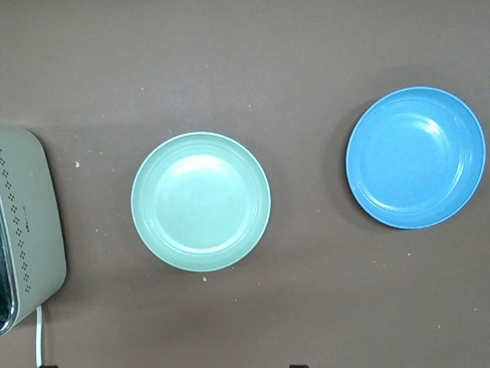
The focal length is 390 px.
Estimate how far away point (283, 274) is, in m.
0.593
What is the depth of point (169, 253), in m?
0.571
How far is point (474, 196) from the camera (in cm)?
57.4
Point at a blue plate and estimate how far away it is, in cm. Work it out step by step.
Location: (416, 152)
Edge pixels: (365, 208), (466, 106)
Span in the image = √((466 − 365)² + (208 − 106)²) = 144 px
True span ≈ 19.9 cm
Depth = focal length × true span ÷ span in the image = 390 × 19.9 ÷ 144 = 53.9 cm
